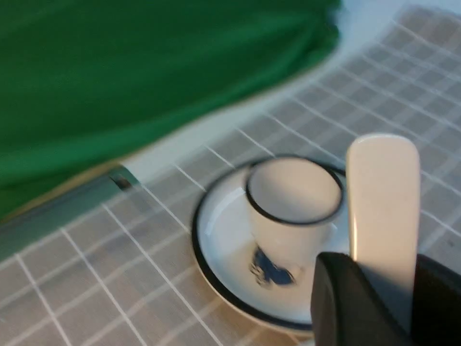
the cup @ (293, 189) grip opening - 6 cm
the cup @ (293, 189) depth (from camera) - 35 cm
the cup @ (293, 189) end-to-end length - 10 cm
